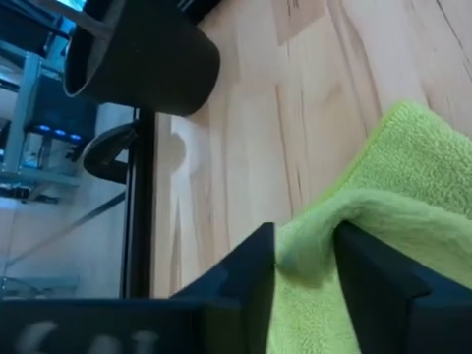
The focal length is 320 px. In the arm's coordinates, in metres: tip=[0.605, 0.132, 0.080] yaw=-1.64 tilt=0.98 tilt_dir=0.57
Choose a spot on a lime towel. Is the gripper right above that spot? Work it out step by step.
Lime towel: pixel (439, 226)
Where the gripper would land: (304, 236)
Gap right in the image: about 0.032 m
Gap up in the image: about 0.006 m
Image right, in the arm's axes = (cos(yaw), sin(yaw)) = (cos(-1.64), sin(-1.64)) = (-0.069, -0.998)
Image up, in the arm's axes = (-sin(yaw), cos(yaw)) = (0.998, -0.069)
Move = gap right * image right + gap up * image up = 0.032 * (-0.069, -0.998) + 0.006 * (0.998, -0.069) = (0.004, -0.032) m
Target = tip + move = (0.605, 0.132) + (0.004, -0.032) = (0.609, 0.100) m
Length of the move = sqrt(0.004^2 + (-0.032)^2) = 0.032 m
Lined up (within 0.02 m)? 0.032 >= 0.02, so no
